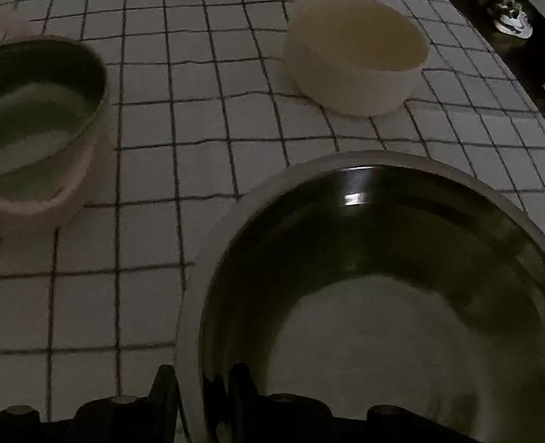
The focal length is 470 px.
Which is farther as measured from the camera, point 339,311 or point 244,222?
point 339,311

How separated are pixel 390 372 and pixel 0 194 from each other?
20.4 centimetres

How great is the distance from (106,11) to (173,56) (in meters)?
0.103

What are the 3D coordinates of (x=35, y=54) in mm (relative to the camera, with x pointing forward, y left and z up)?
(271, 151, 114)

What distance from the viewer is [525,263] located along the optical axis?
8.19 inches

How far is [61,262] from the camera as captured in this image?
0.260 m

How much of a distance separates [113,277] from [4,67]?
16.1cm

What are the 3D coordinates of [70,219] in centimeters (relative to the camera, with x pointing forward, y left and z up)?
(25.3, 11.4, 0.2)

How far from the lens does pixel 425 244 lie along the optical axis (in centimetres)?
22.2

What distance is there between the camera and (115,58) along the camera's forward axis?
0.366 m

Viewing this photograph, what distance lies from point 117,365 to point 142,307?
0.037m

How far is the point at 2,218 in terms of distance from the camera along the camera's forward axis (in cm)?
21.0

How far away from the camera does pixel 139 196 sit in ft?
0.963

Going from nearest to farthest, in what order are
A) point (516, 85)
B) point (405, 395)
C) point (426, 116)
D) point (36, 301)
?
point (405, 395), point (36, 301), point (426, 116), point (516, 85)

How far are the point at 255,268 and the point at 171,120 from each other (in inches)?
7.26

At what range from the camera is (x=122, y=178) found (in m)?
0.299

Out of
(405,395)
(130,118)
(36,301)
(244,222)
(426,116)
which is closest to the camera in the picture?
(244,222)

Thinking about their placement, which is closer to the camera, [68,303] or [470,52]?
[68,303]

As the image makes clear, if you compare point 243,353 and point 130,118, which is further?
point 130,118

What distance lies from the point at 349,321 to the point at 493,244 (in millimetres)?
82

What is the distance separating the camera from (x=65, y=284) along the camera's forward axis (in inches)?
9.97

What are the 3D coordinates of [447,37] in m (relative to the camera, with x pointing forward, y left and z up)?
(0.467, -0.195, 0.201)

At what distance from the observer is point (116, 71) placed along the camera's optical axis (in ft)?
1.170
